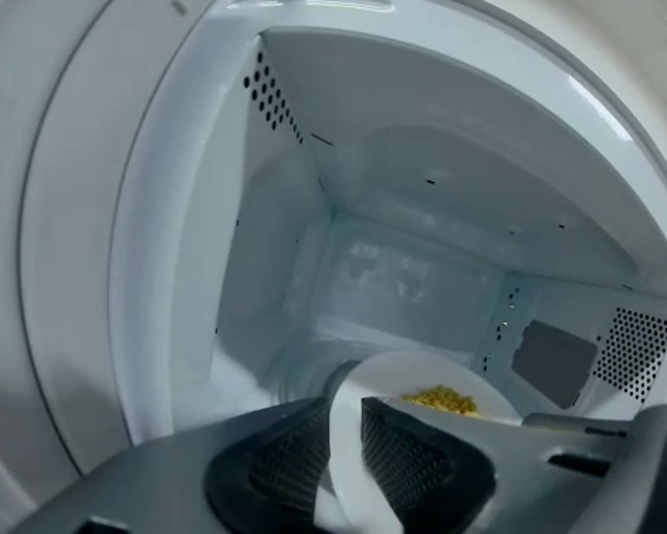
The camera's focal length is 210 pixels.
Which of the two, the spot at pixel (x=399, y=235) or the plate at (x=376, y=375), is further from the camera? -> It's the spot at pixel (x=399, y=235).
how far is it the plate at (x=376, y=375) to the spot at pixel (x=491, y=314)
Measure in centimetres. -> Somewhere around 27.4cm.
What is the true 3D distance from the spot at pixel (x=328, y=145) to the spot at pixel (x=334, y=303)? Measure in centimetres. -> I get 23.6cm.
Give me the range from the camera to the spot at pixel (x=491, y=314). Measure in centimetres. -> About 28.3cm.
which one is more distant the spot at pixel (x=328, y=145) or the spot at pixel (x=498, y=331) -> The farther one is the spot at pixel (x=498, y=331).
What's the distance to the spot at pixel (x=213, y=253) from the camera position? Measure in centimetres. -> The spot at pixel (x=213, y=253) sits about 6.8cm away.
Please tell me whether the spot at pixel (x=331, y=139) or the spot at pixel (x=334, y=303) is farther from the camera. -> It's the spot at pixel (x=334, y=303).
